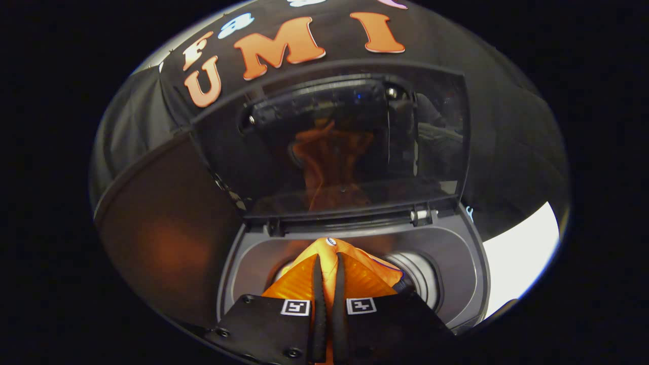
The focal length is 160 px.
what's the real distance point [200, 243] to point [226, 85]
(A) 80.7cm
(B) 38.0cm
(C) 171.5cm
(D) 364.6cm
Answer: (A) 80.7cm
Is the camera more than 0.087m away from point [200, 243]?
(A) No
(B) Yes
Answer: (B) Yes
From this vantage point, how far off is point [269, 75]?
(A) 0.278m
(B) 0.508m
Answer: (B) 0.508m
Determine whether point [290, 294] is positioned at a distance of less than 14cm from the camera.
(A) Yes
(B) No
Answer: (A) Yes
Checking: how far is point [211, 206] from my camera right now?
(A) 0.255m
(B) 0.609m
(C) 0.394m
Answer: (A) 0.255m
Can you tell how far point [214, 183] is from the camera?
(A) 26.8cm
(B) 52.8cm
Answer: (A) 26.8cm
